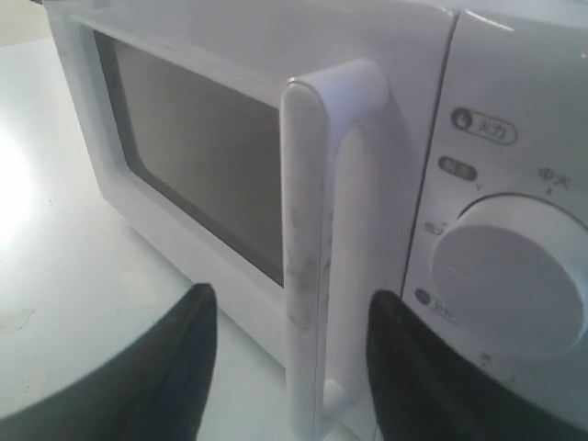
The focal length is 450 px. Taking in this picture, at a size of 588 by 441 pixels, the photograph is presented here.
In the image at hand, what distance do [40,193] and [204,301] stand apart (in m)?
0.436

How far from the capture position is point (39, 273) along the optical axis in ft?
1.211

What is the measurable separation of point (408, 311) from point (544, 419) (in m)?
0.039

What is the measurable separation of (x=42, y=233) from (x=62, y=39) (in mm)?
177

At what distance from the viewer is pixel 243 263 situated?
0.914ft

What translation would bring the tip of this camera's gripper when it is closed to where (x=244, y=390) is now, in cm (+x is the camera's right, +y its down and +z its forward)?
(-2.9, 8.6, 16.1)

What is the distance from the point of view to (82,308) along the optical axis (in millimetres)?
338

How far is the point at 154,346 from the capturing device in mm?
84

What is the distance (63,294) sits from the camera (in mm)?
349

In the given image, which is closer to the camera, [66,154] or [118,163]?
[118,163]

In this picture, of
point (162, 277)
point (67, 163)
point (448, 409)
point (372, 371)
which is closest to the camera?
point (448, 409)

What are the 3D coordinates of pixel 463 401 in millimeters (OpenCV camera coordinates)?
(26, 31, 71)

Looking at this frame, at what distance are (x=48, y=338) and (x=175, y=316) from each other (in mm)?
271

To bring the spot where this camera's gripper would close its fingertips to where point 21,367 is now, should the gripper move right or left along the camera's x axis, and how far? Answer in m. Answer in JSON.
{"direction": "left", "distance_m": 0.174}

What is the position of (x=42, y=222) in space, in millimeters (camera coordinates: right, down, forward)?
(-233, 21, 426)

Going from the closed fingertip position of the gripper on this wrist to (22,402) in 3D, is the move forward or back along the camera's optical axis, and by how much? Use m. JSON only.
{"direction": "forward", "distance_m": 0.154}

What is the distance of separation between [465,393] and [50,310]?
337mm

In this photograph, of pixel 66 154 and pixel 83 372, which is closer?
pixel 83 372

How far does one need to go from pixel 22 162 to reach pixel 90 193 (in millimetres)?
120

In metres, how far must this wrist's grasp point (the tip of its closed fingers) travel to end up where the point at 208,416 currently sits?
0.182

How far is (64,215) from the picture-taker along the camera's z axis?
43.6 centimetres

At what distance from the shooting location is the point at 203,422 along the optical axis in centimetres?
26.5

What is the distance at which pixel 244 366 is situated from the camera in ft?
0.973

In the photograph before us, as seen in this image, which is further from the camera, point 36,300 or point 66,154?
point 66,154

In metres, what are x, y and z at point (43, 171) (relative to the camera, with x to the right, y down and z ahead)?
(-0.276, -0.033, 0.506)

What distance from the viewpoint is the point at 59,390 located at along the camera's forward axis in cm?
28.2

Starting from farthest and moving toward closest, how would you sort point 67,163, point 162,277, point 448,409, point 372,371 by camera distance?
point 67,163
point 162,277
point 372,371
point 448,409
